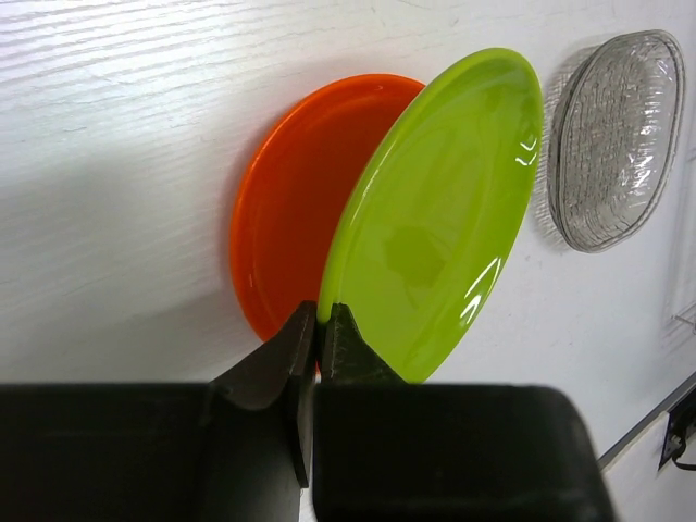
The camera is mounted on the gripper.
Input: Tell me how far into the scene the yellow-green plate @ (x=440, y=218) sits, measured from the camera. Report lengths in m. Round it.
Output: 0.19 m
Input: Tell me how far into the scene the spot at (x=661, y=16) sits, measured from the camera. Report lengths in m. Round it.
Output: 0.31 m
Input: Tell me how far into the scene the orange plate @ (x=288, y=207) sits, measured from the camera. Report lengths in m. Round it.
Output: 0.19 m
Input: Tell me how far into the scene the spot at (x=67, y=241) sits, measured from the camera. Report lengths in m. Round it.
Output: 0.16 m
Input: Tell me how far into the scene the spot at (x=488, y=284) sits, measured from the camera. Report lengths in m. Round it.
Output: 0.23 m
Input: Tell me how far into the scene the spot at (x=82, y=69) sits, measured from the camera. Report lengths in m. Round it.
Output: 0.15 m
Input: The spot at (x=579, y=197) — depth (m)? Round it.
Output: 0.31 m
